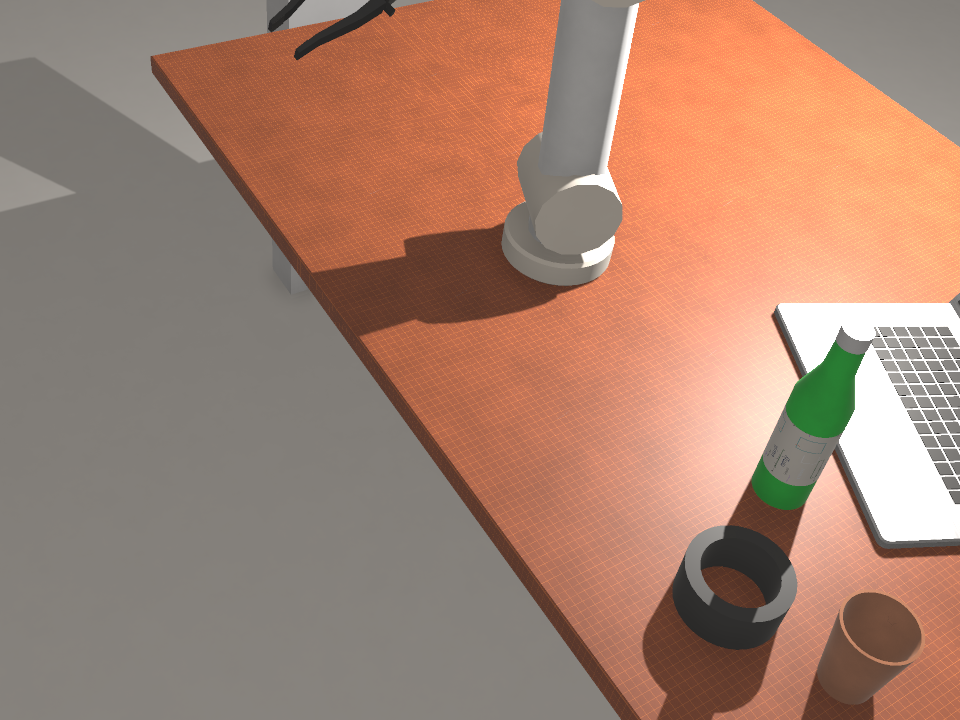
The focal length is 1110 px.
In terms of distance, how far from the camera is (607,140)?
1238mm

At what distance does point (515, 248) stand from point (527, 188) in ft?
0.245

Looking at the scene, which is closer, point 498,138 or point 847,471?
point 847,471

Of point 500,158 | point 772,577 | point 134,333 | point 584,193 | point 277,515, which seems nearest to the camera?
point 772,577

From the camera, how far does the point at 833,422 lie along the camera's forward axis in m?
1.041

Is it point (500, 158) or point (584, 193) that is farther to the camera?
point (500, 158)

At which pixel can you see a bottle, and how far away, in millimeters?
[812, 421], 1046 millimeters

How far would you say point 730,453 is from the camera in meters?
1.184

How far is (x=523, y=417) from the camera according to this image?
1185 mm

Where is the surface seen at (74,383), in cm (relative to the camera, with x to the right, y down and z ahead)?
(-83.3, 4.8, 227.3)

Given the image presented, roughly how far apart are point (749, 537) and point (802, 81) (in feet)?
3.164

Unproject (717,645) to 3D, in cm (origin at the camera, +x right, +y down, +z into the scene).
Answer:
(21.8, 26.2, 101.6)

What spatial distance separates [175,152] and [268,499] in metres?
1.143

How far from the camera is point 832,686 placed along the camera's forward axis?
98.4 centimetres

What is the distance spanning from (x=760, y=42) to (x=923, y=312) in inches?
25.86

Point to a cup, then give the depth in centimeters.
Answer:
[875, 635], 99.5 centimeters

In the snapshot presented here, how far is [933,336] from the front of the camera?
1.338 metres

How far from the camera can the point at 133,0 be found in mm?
3347

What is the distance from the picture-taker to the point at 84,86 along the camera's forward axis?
3.006 m
